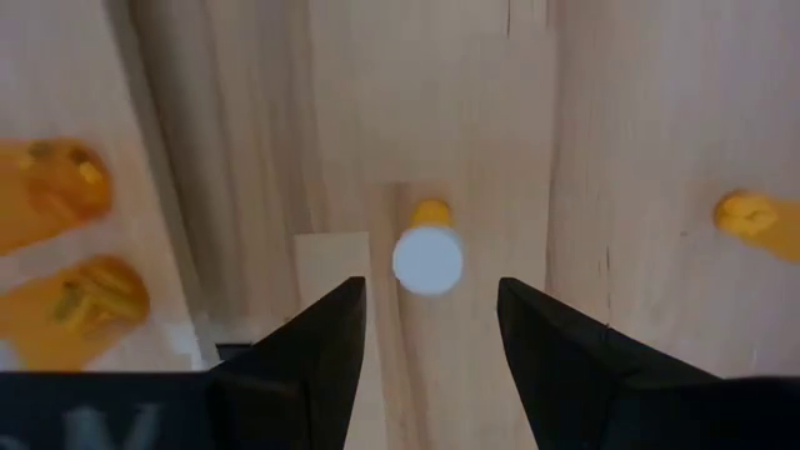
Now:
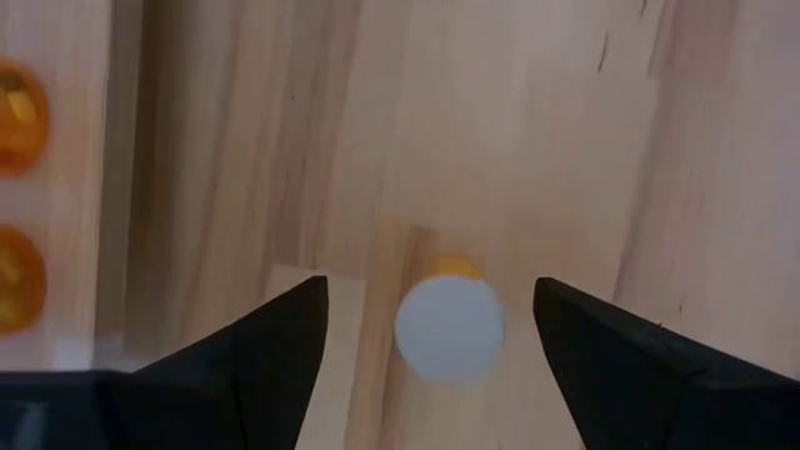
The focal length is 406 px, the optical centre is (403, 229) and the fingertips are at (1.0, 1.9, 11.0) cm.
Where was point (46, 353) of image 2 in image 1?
[163, 336]
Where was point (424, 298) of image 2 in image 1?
[409, 246]
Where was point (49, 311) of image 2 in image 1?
[154, 307]
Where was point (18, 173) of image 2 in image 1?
[101, 218]
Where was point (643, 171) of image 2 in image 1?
[555, 109]
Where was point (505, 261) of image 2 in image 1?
[465, 197]
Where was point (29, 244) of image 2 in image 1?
[126, 265]
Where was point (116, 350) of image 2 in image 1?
[207, 323]
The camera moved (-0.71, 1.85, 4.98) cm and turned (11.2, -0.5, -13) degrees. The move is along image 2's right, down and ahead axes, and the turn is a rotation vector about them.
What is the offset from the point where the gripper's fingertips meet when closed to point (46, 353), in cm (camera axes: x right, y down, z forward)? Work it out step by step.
In image 1: (163, 336)
Lens distortion: small
With the camera's turn undone = (163, 336) rotated by (-11.2, 0.5, 13) degrees = (125, 363)
Parallax in x = 125 - 46 = 79 px
Pixels from centre = 125 - 403 = -278 px
Depth = (focal length × move right - pixels from centre × move ahead) / parallax = (406 × (-0.71) - (-278) × 4.98) / 79 = (-288.26 - (-1384.44)) / 79 = 1096.18 / 79 = 13.9 cm
Right of the camera ≈ -12.4 cm
Down from the camera ≈ 4.3 cm
From the fingertips = (right, down, depth) - fingertips = (-12.4, 4.3, 13.9) - (1.0, 1.9, 11.0) = (-13.4, 2.4, 2.9) cm
Between the fingers? no
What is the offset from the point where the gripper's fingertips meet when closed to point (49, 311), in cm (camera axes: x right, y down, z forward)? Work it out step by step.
In image 1: (154, 307)
Lens distortion: small
With the camera's turn undone = (154, 307) rotated by (-11.2, 0.5, 13) degrees = (127, 330)
Parallax in x = 127 - 49 = 78 px
Pixels from centre = 127 - 403 = -276 px
Depth = (focal length × move right - pixels from centre × move ahead) / parallax = (406 × (-0.71) - (-276) × 4.98) / 78 = (-288.26 - (-1374.48)) / 78 = 1086.22 / 78 = 13.9 cm
Right of the camera ≈ -12.3 cm
Down from the camera ≈ 2.9 cm
From the fingertips = (right, down, depth) - fingertips = (-12.3, 2.9, 13.9) - (1.0, 1.9, 11.0) = (-13.3, 1.0, 2.9) cm
Between the fingers? no
